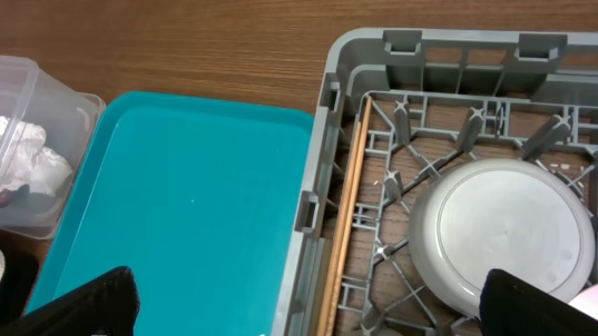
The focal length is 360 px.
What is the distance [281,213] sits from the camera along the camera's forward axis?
0.369 meters

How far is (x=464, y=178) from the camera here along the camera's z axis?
9.30 inches

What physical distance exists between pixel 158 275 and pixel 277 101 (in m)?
0.228

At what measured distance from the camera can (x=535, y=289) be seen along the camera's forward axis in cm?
7.9

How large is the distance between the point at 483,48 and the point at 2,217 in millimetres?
502

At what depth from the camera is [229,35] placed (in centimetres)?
45.6

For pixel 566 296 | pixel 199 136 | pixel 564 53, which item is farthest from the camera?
pixel 199 136

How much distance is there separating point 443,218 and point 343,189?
109 millimetres

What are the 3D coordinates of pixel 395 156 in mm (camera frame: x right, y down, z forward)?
(93, -11, 343)

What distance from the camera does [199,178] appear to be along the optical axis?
0.408 meters

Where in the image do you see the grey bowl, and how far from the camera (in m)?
[507,234], 0.219 m

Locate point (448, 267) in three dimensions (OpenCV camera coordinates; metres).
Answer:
(0.094, 0.063, 0.227)

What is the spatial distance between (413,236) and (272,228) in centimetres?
15.7

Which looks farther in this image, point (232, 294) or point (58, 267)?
point (58, 267)

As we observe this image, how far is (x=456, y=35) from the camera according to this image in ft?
0.848

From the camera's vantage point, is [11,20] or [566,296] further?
[11,20]

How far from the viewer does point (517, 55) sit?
0.258 m

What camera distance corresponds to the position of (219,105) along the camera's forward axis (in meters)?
0.412
